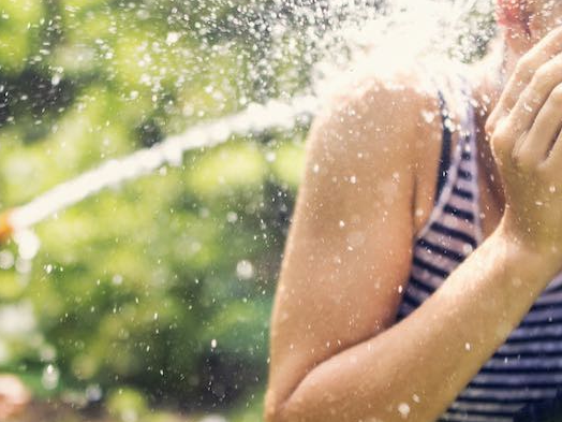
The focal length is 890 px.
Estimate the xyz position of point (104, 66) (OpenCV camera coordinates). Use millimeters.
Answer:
(-1062, -873, 5283)

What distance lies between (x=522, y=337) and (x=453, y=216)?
0.22 m

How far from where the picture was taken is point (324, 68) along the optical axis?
2.57 meters

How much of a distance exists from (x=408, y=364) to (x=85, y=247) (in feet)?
13.6

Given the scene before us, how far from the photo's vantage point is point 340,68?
230 cm

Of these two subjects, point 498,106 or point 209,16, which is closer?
point 498,106

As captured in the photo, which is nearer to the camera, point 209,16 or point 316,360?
point 316,360

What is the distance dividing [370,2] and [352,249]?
124 centimetres

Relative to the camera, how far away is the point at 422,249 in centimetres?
132

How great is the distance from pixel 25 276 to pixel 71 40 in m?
1.47

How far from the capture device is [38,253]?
5262 mm

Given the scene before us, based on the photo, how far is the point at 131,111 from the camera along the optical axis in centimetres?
526

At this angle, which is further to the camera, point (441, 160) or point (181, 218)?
point (181, 218)

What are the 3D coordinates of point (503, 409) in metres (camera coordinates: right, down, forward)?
(0.33, 0.30, 1.36)

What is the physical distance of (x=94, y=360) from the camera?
477 centimetres

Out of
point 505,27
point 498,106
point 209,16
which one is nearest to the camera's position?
point 498,106

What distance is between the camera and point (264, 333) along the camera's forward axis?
472 centimetres

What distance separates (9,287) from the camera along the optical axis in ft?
17.1

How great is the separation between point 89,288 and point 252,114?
1621mm

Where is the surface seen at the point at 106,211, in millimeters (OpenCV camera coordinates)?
(-1042, -2, 5279)

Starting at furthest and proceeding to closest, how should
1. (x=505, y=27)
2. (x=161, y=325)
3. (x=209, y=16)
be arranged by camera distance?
(x=161, y=325), (x=209, y=16), (x=505, y=27)

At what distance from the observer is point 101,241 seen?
5.12m

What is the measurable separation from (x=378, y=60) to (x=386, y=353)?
45 centimetres
